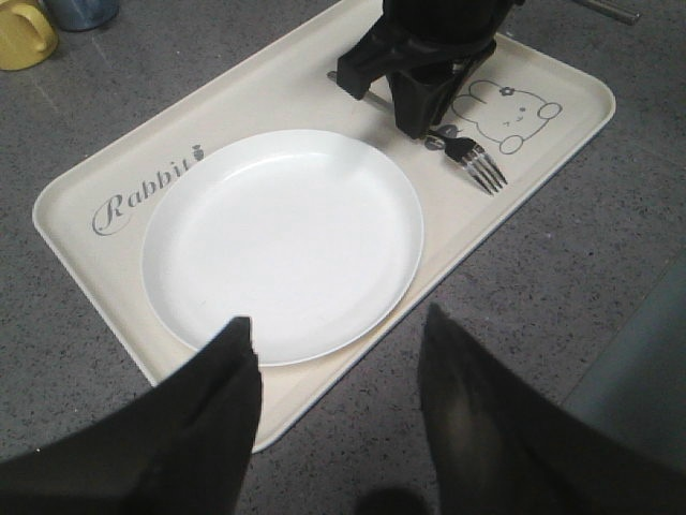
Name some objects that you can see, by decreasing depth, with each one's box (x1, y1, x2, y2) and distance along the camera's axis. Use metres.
- yellow mug: [0, 0, 58, 70], 0.497 m
- beige tray: [33, 0, 614, 451], 0.407 m
- white plate: [143, 130, 423, 366], 0.358 m

